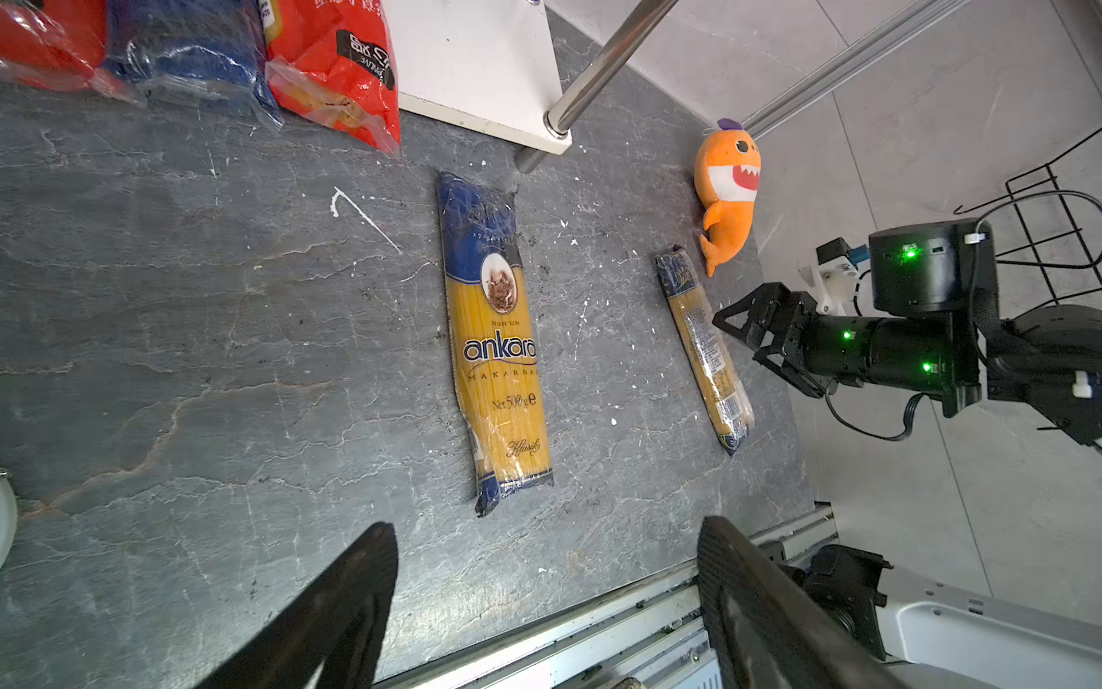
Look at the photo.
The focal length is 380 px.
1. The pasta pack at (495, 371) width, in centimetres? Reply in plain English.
The pasta pack at (495, 371) is approximately 7 cm in width.
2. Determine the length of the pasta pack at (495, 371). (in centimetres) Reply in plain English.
The true length of the pasta pack at (495, 371), not its pixel size, is 26 cm.
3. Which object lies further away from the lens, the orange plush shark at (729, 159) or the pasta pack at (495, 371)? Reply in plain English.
Depth comparison of the orange plush shark at (729, 159) and the pasta pack at (495, 371): the farther is the orange plush shark.
